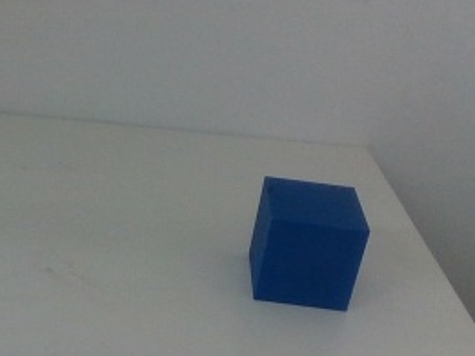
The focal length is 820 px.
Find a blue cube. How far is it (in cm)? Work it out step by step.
Position in the image: (306, 242)
Endpoints: (301, 306), (316, 183)
Size in pixels = sqrt((316 - 301)^2 + (306 - 183)^2) = 124 px
Actual size: about 7.0 cm
Depth = focal length * actual size / size in pixels = 820 * 7.0 / 124 = 46.3 cm
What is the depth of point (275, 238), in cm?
43.1
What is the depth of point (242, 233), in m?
0.52
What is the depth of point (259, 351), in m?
0.41
